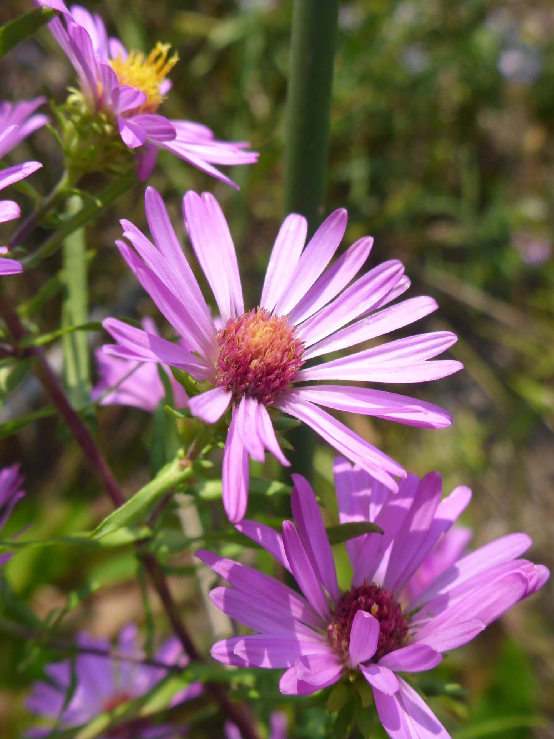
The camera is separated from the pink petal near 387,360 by 9.0 centimeters.
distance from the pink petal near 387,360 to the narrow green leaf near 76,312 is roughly 3.6 centimeters
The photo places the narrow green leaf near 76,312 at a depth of 10.7 centimeters.
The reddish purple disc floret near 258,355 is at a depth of 9.2 centimeters.
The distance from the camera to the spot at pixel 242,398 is 8.8 centimeters.
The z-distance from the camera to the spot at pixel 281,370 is 9.4 centimeters.
